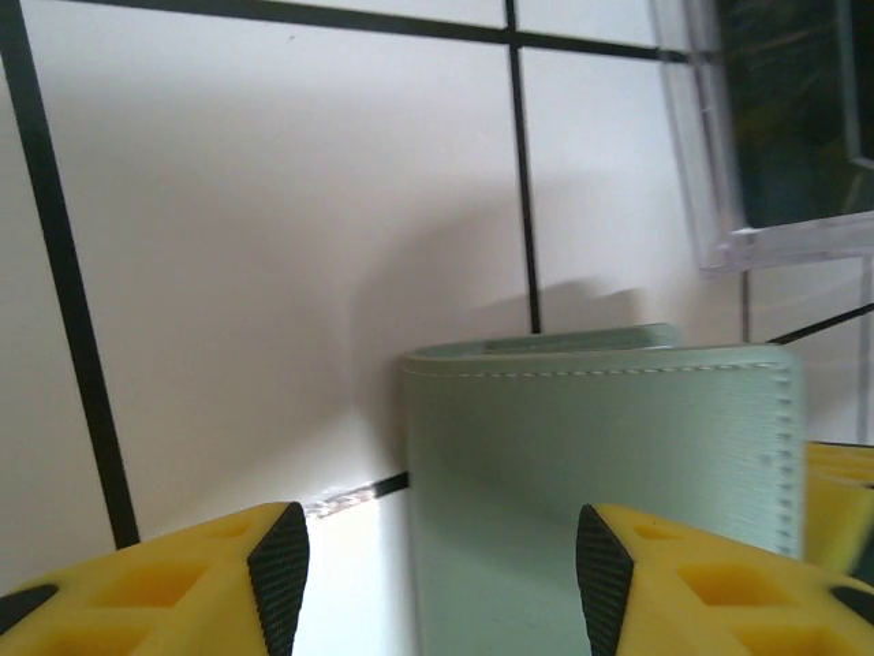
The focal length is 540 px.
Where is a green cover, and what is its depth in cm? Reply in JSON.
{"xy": [705, 454], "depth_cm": 9.5}
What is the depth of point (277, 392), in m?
0.109
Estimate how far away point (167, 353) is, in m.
0.097
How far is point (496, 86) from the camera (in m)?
0.129
